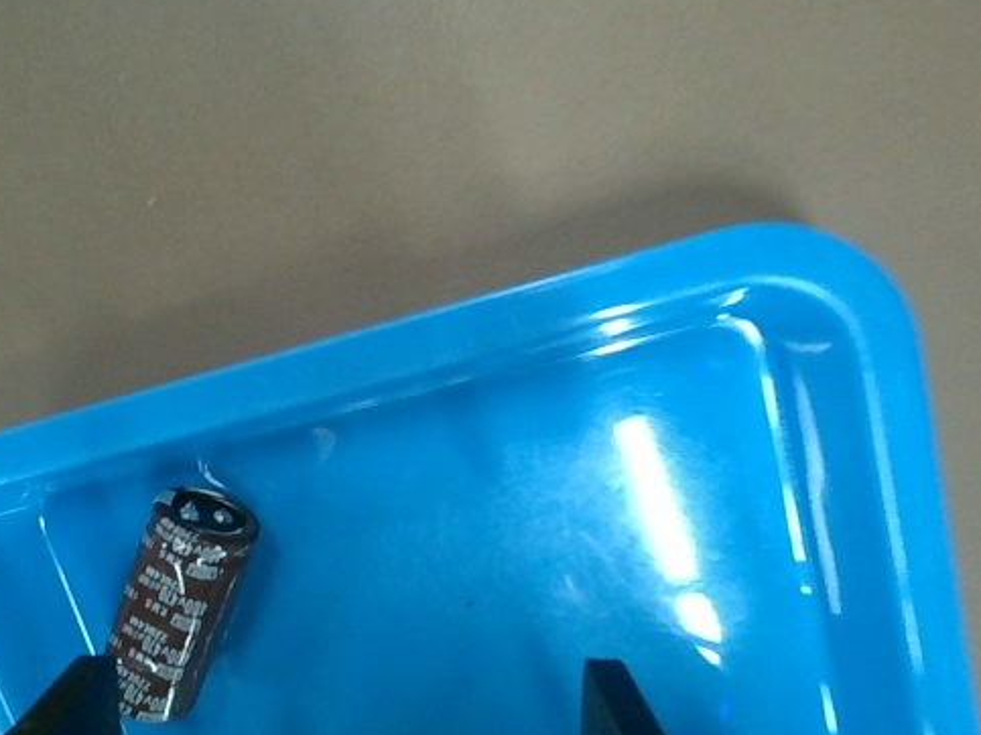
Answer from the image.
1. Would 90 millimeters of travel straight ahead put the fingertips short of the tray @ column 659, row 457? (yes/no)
no
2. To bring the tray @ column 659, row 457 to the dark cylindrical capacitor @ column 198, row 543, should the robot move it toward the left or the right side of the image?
left
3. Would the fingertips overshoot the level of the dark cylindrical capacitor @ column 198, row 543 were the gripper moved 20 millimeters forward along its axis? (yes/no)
no
